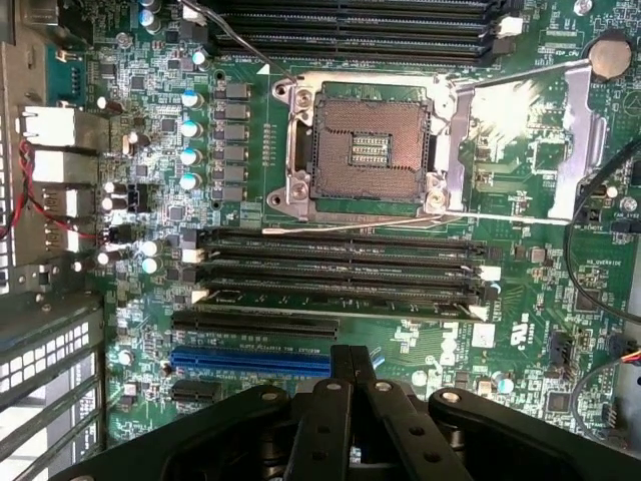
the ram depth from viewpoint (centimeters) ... 21.0
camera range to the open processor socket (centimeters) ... 20.2
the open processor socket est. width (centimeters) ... 5.8
